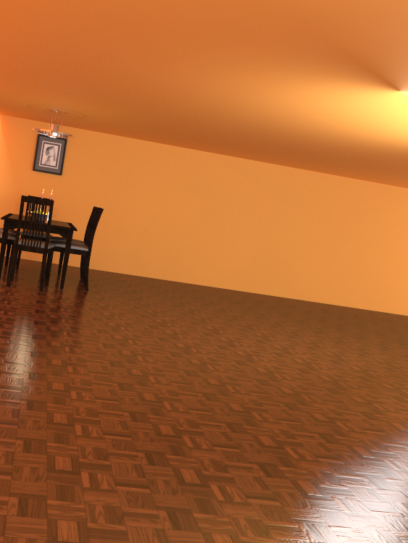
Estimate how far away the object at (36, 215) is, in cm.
641.2
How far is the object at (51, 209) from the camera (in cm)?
615.6
